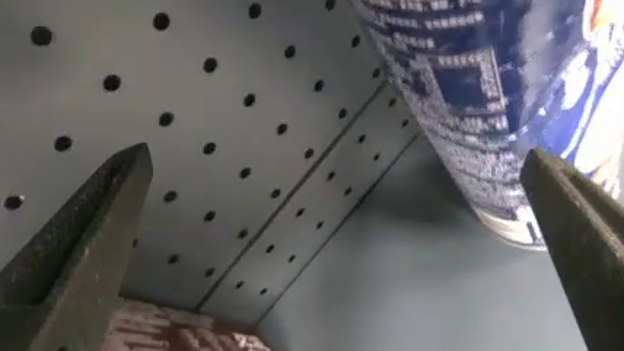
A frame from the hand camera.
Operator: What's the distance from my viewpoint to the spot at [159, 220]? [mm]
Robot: Around 196 mm
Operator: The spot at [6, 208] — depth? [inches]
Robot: Around 6.0 in
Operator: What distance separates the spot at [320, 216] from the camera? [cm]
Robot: Around 26.1 cm
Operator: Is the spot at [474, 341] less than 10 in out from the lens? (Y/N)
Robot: Y
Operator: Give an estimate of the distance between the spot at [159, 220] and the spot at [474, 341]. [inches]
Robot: Around 6.0 in
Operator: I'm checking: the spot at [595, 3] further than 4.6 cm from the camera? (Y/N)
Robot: Y
